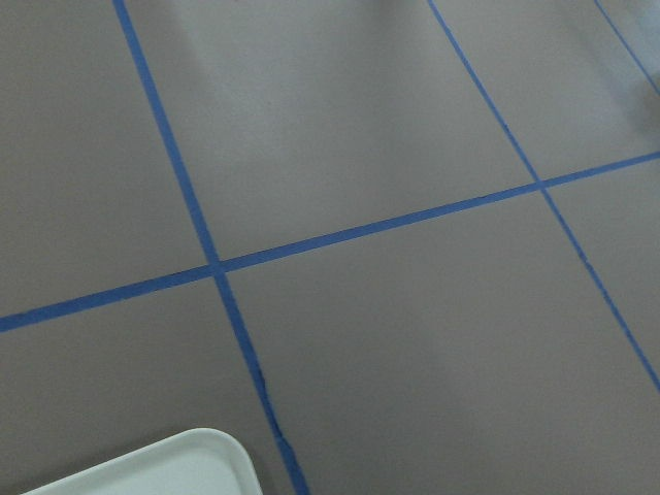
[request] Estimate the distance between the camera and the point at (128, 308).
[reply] 34.7 centimetres
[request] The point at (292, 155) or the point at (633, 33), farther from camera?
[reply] the point at (633, 33)
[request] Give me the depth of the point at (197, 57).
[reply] 46.8 centimetres
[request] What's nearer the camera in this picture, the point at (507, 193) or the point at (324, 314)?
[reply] the point at (324, 314)
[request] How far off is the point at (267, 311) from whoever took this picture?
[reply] 37.7 centimetres
